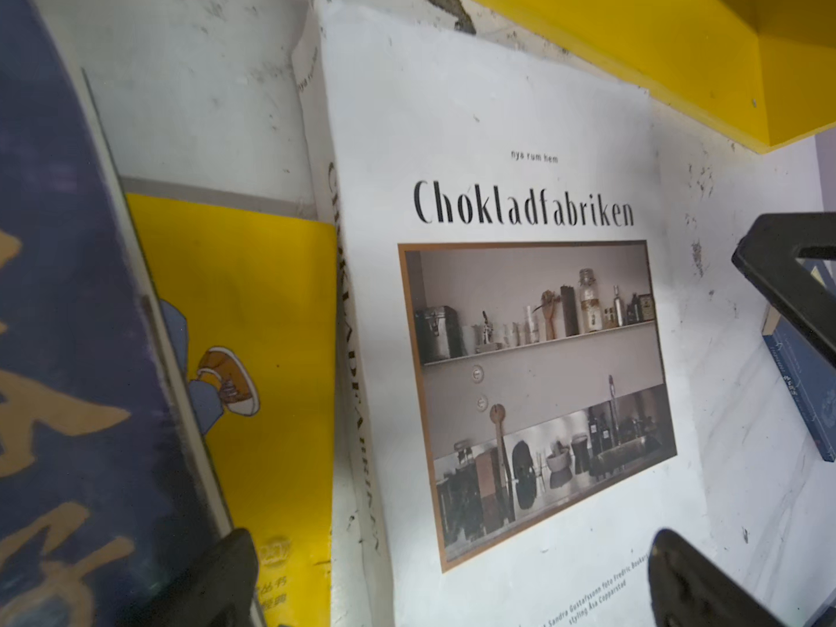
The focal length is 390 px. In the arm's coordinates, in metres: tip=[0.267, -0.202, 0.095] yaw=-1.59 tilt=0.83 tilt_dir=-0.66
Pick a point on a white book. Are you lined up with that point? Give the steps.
White book: pixel (484, 155)
Going straight down, the gripper lands at: (390, 512)
Error right in the picture ~ 0.033 m
Error up in the picture ~ 0.126 m
Picture right, in the arm's axes = (cos(yaw), sin(yaw)) = (cos(-1.59), sin(-1.59)) = (-0.019, -1.000)
Picture up, in the arm's axes = (-sin(yaw), cos(yaw)) = (1.000, -0.019)
Move = error right * picture right + error up * picture up = 0.033 * (-0.019, -1.000) + 0.126 * (1.000, -0.019) = (0.125, -0.035) m
Target = tip + move = (0.267, -0.202) + (0.125, -0.035) = (0.392, -0.237) m
Distance to move = sqrt(0.125**2 + (-0.035)**2) = 0.130 m
Lined up (within 0.02 m)? 0.130 >= 0.02, so no
